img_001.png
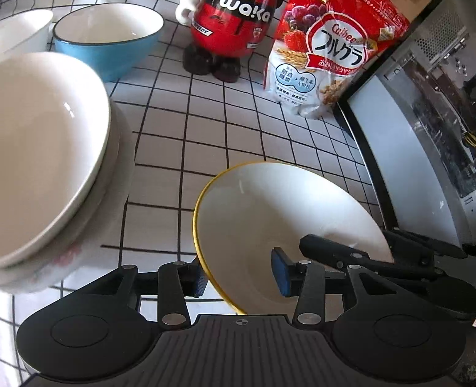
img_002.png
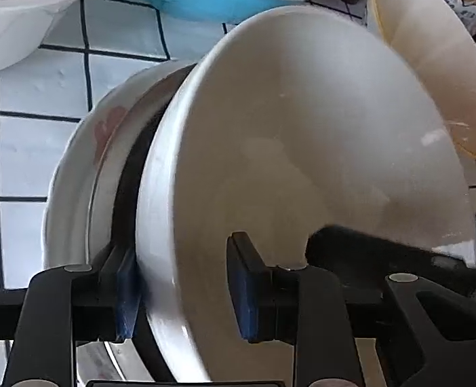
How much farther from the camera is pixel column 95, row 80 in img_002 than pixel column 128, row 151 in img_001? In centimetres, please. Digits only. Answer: 8.4
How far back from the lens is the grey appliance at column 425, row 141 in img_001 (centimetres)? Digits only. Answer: 23.7
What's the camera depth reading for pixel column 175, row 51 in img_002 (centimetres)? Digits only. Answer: 27.8
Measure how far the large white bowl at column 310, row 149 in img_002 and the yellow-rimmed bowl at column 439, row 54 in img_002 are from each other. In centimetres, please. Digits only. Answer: 25.7
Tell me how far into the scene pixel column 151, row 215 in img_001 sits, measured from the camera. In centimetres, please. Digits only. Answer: 18.3
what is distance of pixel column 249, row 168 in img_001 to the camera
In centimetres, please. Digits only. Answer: 16.6
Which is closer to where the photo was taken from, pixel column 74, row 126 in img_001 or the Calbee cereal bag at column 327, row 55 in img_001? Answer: pixel column 74, row 126 in img_001
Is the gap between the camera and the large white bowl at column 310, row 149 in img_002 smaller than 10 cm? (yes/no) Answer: no
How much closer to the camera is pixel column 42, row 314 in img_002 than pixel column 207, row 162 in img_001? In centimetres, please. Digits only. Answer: 14.9
